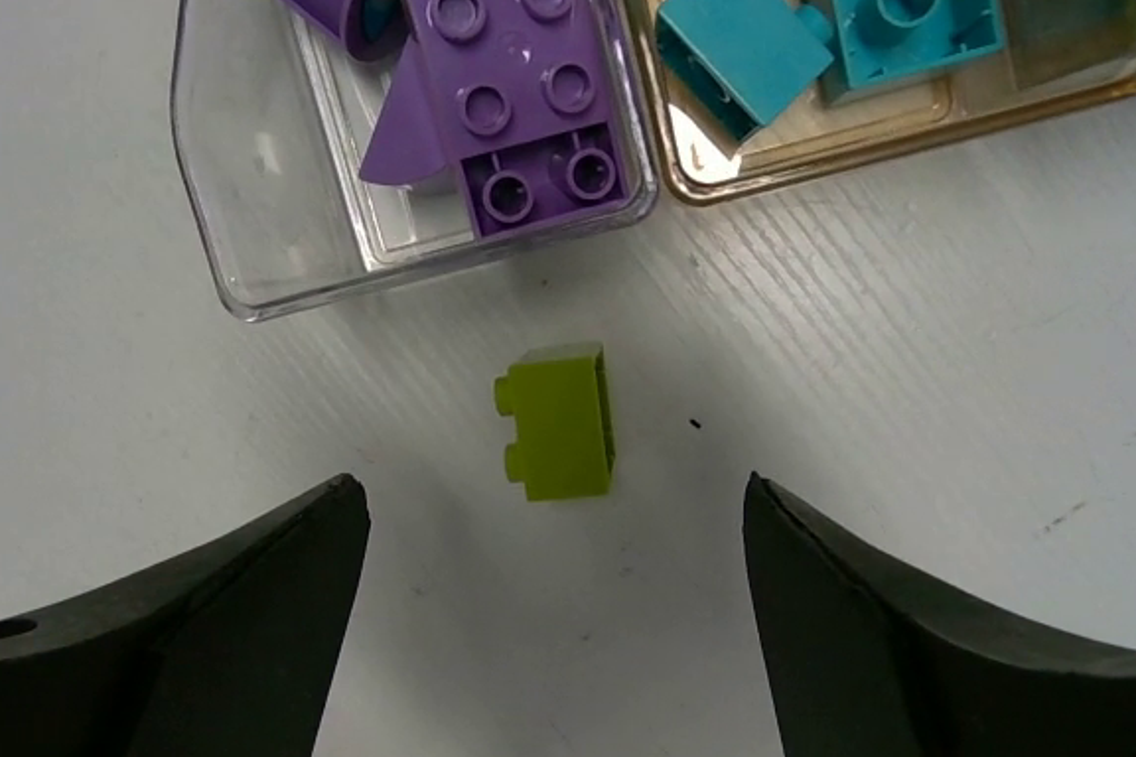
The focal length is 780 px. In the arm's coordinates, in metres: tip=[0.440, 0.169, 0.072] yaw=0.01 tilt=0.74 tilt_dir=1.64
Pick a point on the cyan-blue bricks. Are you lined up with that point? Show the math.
Cyan-blue bricks: at (744, 52)
Where the gripper would land if lowered vertically: (564, 465)
Gap right in the picture ≈ 0.036 m
Gap up in the picture ≈ 0.086 m
Picture right, in the arm's axes = (cos(yaw), sin(yaw)) = (cos(0.01), sin(0.01)) = (1.000, 0.010)
Picture up, in the arm's axes = (-sin(yaw), cos(yaw)) = (-0.010, 1.000)
Move = gap right · picture right + gap up · picture up = 0.036 · (1.000, 0.010) + 0.086 · (-0.010, 1.000) = (0.035, 0.086) m
New position = tip + move = (0.440, 0.169) + (0.035, 0.086) = (0.475, 0.255) m
Length of the move = √(0.035² + 0.086²) = 0.093 m
Lined up (within 0.02 m)? 0.093 ≥ 0.02, so no
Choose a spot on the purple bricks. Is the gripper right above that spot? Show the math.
Purple bricks: at (517, 62)
Where the gripper would land if lowered vertically: (564, 465)
Gap right in the picture ≈ -0.006 m
Gap up in the picture ≈ 0.079 m
Picture right, in the arm's axes = (cos(yaw), sin(yaw)) = (cos(0.01), sin(0.01)) = (1.000, 0.010)
Picture up, in the arm's axes = (-sin(yaw), cos(yaw)) = (-0.010, 1.000)
Move = gap right · picture right + gap up · picture up = -0.006 · (1.000, 0.010) + 0.079 · (-0.010, 1.000) = (-0.007, 0.079) m
New position = tip + move = (0.440, 0.169) + (-0.007, 0.079) = (0.433, 0.248) m
Length of the move = √((-0.007)² + 0.079²) = 0.079 m
Lined up (within 0.02 m)? 0.079 ≥ 0.02, so no
